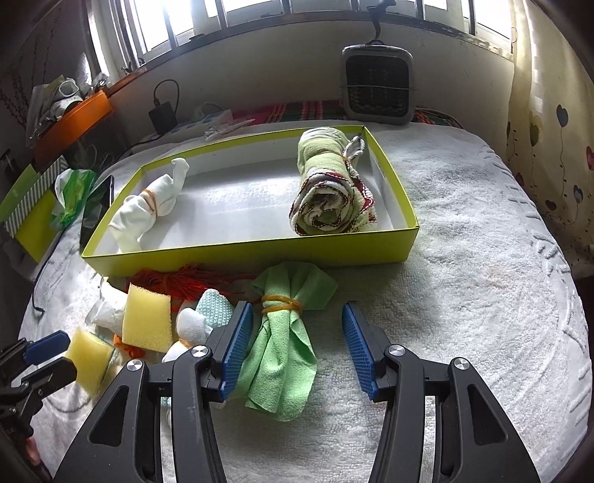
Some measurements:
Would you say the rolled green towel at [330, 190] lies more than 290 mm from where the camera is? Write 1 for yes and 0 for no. 0
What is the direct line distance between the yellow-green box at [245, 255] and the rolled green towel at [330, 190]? Around 62 mm
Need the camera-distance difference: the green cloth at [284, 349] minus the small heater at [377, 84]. Around -159 mm
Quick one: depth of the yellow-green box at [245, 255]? Around 133 mm
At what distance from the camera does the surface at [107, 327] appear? Around 105 mm
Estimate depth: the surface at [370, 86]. Around 259 mm
